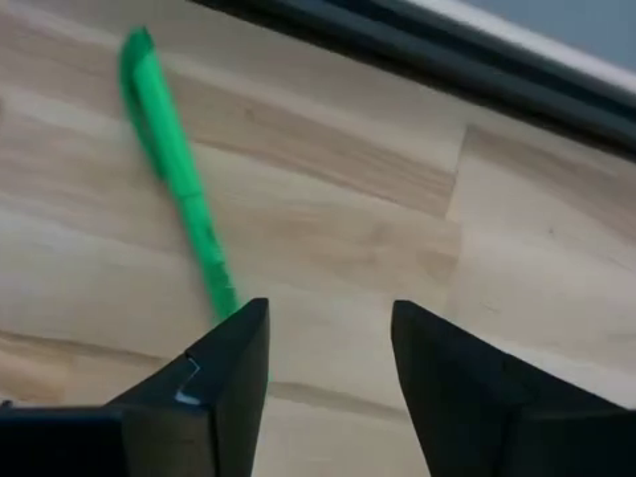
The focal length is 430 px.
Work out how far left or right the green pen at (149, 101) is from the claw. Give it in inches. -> left 2.7
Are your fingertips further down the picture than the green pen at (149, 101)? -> yes
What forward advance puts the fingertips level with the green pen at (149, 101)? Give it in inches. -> 3.2
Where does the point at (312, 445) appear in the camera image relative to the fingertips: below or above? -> below
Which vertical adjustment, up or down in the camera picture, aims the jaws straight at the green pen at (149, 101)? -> up
